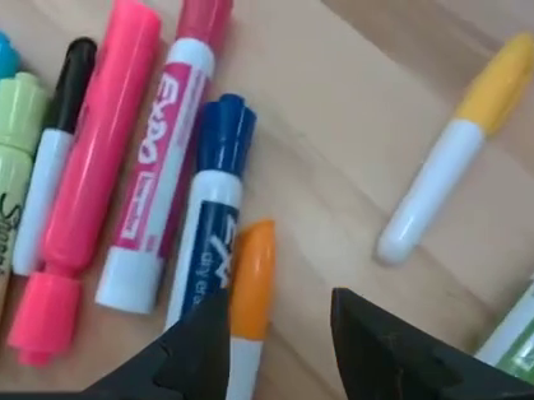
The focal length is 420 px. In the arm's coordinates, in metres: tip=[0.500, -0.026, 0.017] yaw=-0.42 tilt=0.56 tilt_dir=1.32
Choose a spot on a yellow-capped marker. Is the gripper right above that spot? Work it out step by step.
Yellow-capped marker: pixel (498, 84)
Where the gripper would land: (282, 303)
Gap right in the picture ≈ 0.073 m
Gap up in the picture ≈ 0.072 m
Picture right, in the arm's axes = (cos(yaw), sin(yaw)) = (cos(-0.42), sin(-0.42)) = (0.913, -0.408)
Picture up, in the arm's axes = (-sin(yaw), cos(yaw)) = (0.408, 0.913)
Move = gap right × picture right + gap up × picture up = 0.073 × (0.913, -0.408) + 0.072 × (0.408, 0.913) = (0.096, 0.036) m
New position = tip + move = (0.500, -0.026) + (0.096, 0.036) = (0.596, 0.010) m
Length of the move = √(0.096² + 0.036²) = 0.103 m
Lined up (within 0.02 m)? 0.103 ≥ 0.02, so no
